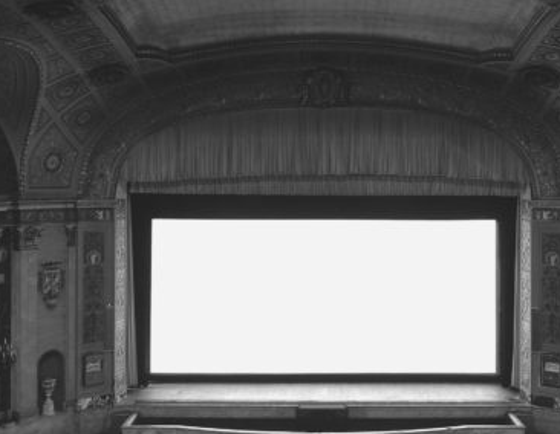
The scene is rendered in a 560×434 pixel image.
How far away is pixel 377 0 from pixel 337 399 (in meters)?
10.1

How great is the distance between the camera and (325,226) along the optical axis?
20632 millimetres

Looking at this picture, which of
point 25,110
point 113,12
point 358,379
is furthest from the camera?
point 358,379

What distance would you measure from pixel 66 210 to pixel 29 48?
16.4 ft

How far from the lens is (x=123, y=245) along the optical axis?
20.5 m

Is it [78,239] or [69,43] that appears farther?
[78,239]

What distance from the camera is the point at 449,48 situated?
17.2m

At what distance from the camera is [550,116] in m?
18.2

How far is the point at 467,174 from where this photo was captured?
64.3 ft

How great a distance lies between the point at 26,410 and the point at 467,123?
1307cm

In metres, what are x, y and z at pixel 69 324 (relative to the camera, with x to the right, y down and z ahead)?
(-5.31, 2.74, 19.48)

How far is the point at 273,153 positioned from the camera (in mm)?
19698

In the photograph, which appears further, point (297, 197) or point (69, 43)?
point (297, 197)

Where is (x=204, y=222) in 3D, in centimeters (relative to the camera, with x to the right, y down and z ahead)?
(-206, 15, 2095)

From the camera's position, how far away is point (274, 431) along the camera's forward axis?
18807mm

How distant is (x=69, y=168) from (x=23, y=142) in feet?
4.85

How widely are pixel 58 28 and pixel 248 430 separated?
1048cm

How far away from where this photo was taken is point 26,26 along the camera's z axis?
14.5 m

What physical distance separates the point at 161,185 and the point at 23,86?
14.6 ft

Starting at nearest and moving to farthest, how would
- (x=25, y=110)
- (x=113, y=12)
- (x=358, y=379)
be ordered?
(x=113, y=12) → (x=25, y=110) → (x=358, y=379)

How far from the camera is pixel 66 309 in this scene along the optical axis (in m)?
19.5

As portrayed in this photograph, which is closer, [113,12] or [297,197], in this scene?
[113,12]

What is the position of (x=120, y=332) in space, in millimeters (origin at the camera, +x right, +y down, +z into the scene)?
(-4205, 3062, 20240)
